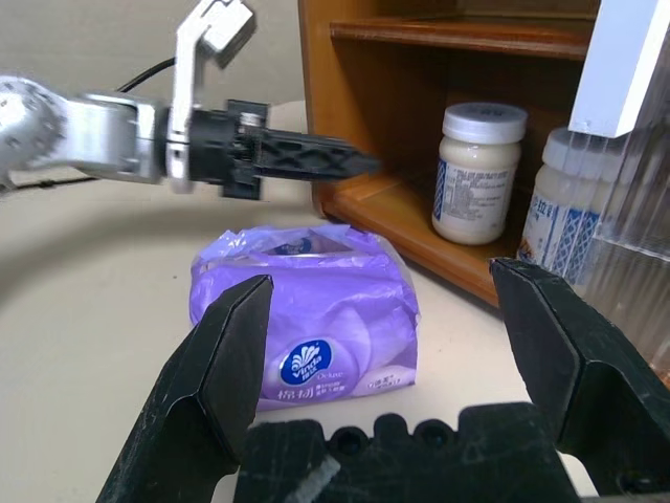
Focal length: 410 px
Distance from camera: which is greater, the spot at [211, 133] or the spot at [530, 322]? Use a full sentence.
Of the two, the spot at [211, 133] and the spot at [530, 322], the farther is the spot at [211, 133].
In this picture, how far from the camera is the spot at [215, 420] (centimeters)? Use a full sentence.
The camera sees the spot at [215, 420] at a depth of 7.1cm.
Tell me which of the spot at [264, 125] and the spot at [334, 275] sits nearer to the lens. Use a full sentence.
Of the spot at [264, 125] and the spot at [334, 275], the shallower in depth is the spot at [334, 275].
Give an estimate of the distance between the spot at [334, 275] and the spot at [559, 402]. Report lengths in centimeters. Use a full sentence.
As the crow flies, the spot at [334, 275] to the spot at [559, 402] is 11.3cm.
Please report the distance between the lens and the spot at [559, 402]. Report lengths in centimeters. Use a full sentence.
In camera coordinates, the spot at [559, 402] has a depth of 7.3cm.
